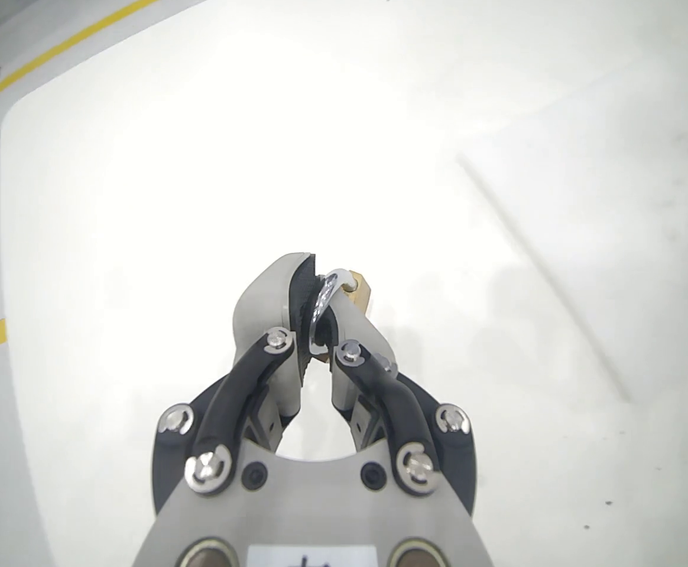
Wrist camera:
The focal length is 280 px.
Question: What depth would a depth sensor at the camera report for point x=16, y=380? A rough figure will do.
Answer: 197 millimetres

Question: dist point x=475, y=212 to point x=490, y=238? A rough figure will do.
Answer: 21 millimetres

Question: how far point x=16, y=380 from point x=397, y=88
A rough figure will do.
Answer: 394 millimetres

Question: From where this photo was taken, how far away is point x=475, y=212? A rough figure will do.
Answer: 201 millimetres

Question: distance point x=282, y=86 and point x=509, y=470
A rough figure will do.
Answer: 323 millimetres

